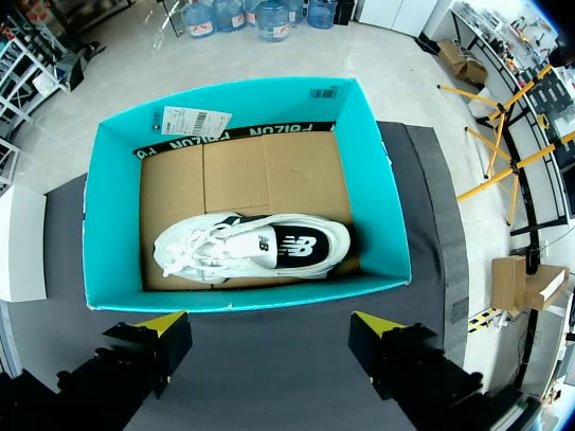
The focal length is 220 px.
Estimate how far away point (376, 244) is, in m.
0.29
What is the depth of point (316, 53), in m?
1.37
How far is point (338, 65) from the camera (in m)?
1.35
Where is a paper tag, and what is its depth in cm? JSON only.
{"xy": [181, 121], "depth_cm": 30.5}
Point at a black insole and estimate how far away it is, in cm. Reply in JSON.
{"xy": [301, 244], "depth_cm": 31.9}
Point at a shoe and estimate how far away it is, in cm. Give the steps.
Pixel: (211, 248)
Edges: (252, 217), (252, 276)
Size in pixels = 276 - 217 = 59 px
Real size ≈ 7.7 cm
Depth = focal length · real size / size in pixels = 220 · 7.7 / 59 = 28.7 cm
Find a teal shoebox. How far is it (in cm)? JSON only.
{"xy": [277, 105], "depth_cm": 30.6}
